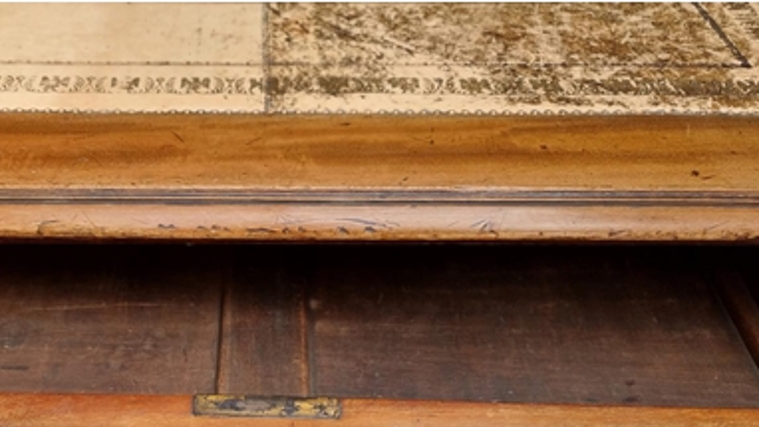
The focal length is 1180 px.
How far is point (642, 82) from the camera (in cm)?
69.3
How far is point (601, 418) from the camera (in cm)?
60.3
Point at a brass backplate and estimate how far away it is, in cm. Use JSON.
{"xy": [267, 406], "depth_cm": 61.2}
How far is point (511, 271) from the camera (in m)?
0.727
